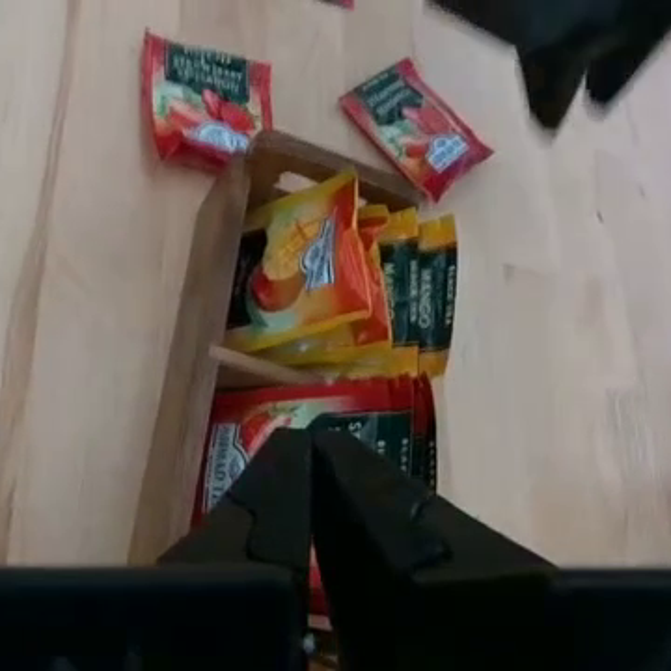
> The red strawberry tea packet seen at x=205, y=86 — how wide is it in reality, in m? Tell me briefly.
Probably around 0.063 m.
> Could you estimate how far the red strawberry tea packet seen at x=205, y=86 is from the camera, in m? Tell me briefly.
0.285 m.
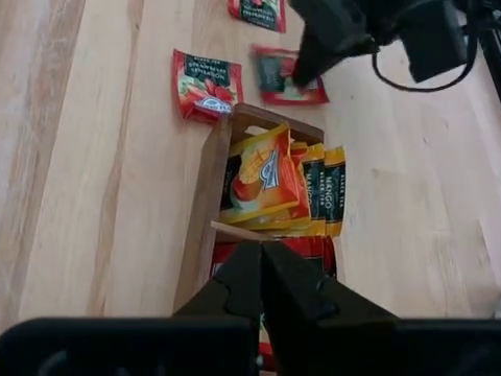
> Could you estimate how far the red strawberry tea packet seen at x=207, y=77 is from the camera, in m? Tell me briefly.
0.296 m.
